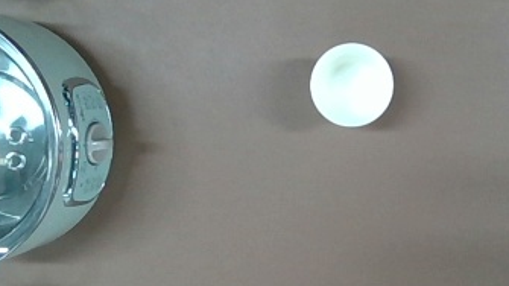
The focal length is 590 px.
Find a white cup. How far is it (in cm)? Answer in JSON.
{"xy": [351, 79], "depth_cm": 54.6}
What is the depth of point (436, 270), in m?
0.646
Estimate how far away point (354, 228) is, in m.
0.645
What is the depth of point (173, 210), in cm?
65.0
